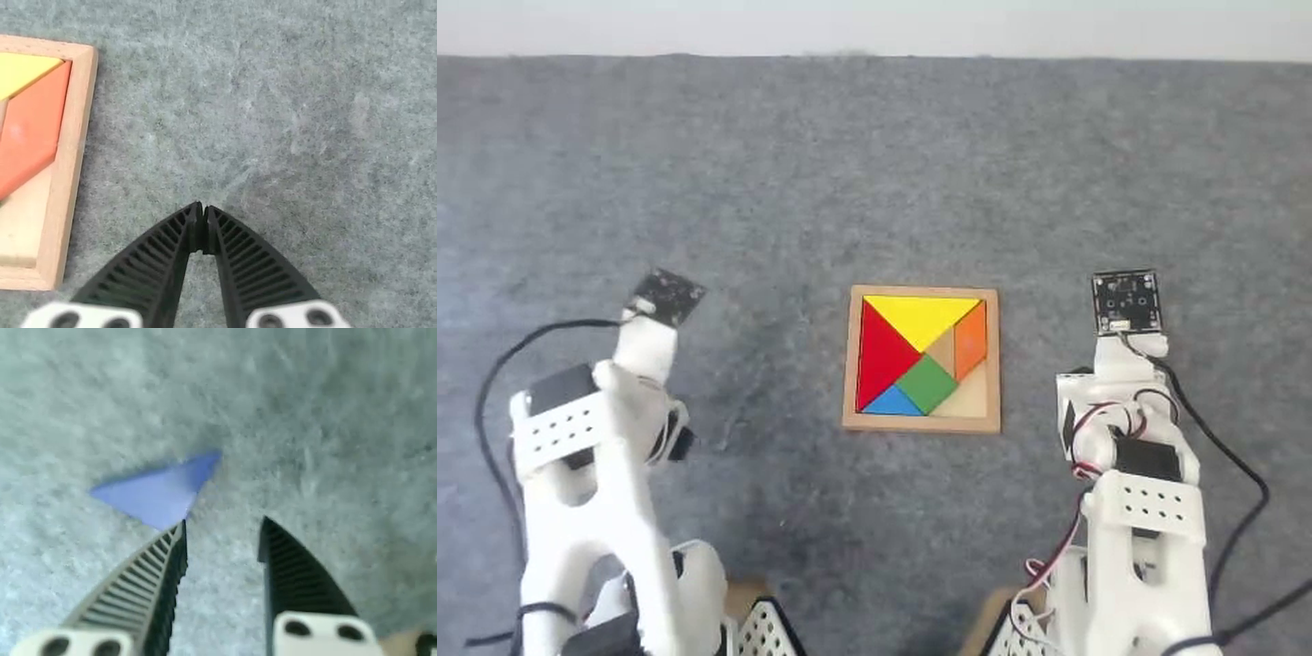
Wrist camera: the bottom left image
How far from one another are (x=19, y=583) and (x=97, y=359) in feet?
0.390

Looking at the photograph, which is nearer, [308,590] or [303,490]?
[308,590]

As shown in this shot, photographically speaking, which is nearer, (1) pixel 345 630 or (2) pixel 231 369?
(1) pixel 345 630

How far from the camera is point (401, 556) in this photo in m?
0.150

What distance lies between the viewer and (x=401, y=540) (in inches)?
5.76

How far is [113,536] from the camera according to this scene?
0.481 feet

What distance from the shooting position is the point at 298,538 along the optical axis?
145mm

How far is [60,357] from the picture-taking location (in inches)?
4.62

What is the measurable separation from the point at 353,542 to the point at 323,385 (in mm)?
73

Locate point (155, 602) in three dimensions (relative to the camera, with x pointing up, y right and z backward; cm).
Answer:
(-3.1, -1.5, -8.4)

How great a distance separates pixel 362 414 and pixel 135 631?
0.113 meters

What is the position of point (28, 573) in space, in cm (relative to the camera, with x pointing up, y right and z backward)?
(-4.3, -9.2, -15.7)

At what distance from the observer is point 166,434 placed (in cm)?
12.6

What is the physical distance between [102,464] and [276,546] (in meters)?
0.079

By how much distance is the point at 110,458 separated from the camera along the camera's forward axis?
0.130m

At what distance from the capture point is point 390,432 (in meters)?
0.127

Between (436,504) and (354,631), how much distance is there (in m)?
0.097

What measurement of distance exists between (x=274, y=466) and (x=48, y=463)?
0.315ft

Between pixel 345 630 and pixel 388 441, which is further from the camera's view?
pixel 388 441

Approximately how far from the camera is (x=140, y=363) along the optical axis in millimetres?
118

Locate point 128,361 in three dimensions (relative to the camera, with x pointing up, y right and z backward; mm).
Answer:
(48, -31, -118)
